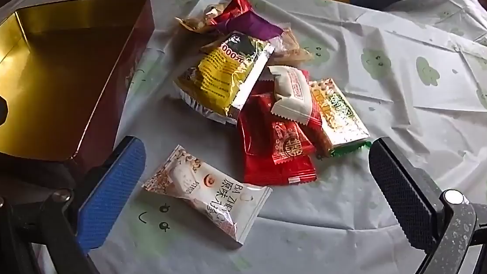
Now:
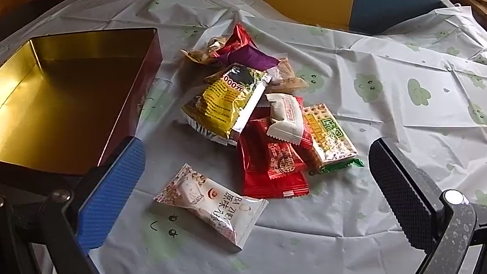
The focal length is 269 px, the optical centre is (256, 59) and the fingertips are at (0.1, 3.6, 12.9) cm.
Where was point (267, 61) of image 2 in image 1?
[270, 30]
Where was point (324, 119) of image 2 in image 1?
[332, 96]
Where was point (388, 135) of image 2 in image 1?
[398, 117]
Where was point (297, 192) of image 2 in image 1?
[304, 178]
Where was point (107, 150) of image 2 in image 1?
[92, 130]
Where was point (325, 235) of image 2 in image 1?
[334, 228]
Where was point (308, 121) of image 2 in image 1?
[315, 97]
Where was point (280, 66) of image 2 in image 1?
[283, 36]
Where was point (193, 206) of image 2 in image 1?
[187, 196]
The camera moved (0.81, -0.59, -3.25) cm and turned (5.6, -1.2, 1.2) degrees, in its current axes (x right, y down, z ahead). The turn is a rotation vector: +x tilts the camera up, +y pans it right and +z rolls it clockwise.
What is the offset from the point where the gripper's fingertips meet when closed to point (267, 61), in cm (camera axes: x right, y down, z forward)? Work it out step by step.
Match in image 1: (270, 30)
Lens distortion: small
Corrected for the turn = (270, 30) rotated by (-5.6, 1.2, -1.2) degrees = (275, 56)
Disparity in x = 275 - 267 = 8 px, too small to triangulate
Depth ≈ 33.8 cm
Right of the camera = (x - centre x) * depth / focal length = (267 - 256) * 33.8 / 269 = 1.4 cm
Down from the camera = (y - centre y) * depth / focal length = (61 - 59) * 33.8 / 269 = 0.3 cm
From the fingertips = (right, down, depth) - fingertips = (1.4, 0.3, 33.8) - (0.1, 3.6, 12.9) = (1.3, -3.3, 20.9) cm
Between the fingers? no
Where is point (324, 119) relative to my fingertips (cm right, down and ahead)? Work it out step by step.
Match in image 1: (332, 96)
Lens distortion: small
Corrected for the turn = (332, 96) rotated by (-5.6, 1.2, -1.2) degrees = (341, 122)
Disparity in x = 341 - 324 = 17 px
Pixels from centre = 341 - 256 = 85 px
Depth = (focal length * move right - pixels from centre * move ahead) / disparity = (269 * 0.81 - 85 * (-3.25)) / 17 = (217.89 - (-276.25)) / 17 = 494.14 / 17 = 29.1 cm
Right of the camera ≈ 7.7 cm
Down from the camera ≈ 6.8 cm
From the fingertips = (right, down, depth) - fingertips = (7.7, 6.8, 29.1) - (0.1, 3.6, 12.9) = (7.6, 3.2, 16.2) cm
Between the fingers? no
